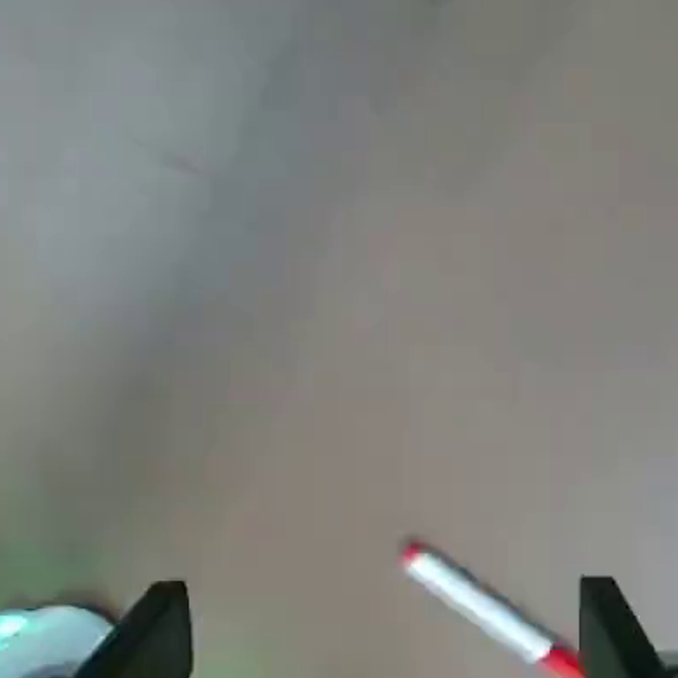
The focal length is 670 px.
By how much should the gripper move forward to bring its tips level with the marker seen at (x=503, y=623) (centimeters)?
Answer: about 28.3 centimeters
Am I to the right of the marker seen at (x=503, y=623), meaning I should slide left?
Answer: no
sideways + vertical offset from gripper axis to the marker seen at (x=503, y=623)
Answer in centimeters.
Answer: right by 6.0 centimeters, then down by 16.7 centimeters
